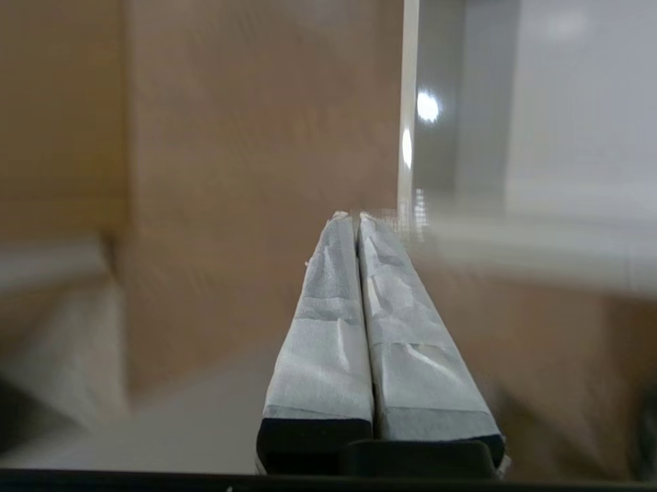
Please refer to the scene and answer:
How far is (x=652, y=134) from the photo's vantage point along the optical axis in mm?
465

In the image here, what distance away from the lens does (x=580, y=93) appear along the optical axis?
49.1 centimetres

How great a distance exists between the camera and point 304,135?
0.982 metres

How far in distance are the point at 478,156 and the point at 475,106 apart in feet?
0.198

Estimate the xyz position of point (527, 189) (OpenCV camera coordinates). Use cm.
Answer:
(23.5, -6.6, 53.2)

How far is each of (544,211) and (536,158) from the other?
0.063 m

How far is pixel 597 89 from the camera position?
0.482 meters

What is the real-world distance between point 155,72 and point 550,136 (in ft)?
3.793

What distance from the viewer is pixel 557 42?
49.4cm

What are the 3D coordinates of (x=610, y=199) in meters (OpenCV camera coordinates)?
(0.308, -0.051, 0.492)

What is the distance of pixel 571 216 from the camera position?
1.682ft

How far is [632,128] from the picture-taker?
0.473 meters

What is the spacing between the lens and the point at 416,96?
1.575 feet

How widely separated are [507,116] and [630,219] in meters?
0.176

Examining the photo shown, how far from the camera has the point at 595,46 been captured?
478 millimetres

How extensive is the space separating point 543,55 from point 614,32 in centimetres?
6.7

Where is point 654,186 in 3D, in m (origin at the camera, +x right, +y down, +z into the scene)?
(0.341, -0.062, 0.471)

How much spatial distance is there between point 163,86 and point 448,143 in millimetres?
1032
